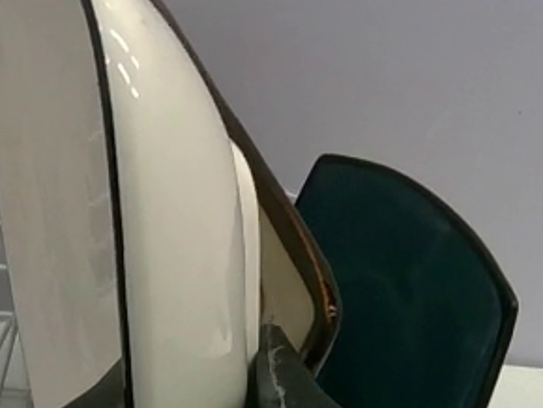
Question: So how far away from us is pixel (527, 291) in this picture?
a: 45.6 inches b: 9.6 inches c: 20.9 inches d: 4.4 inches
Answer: c

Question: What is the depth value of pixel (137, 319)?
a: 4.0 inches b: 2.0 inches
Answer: a

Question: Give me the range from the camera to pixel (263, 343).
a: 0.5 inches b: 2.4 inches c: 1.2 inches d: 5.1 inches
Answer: d

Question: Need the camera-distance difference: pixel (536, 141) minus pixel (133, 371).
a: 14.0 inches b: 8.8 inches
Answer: a

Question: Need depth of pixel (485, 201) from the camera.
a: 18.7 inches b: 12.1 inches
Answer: a

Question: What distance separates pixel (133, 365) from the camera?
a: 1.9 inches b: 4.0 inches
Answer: b

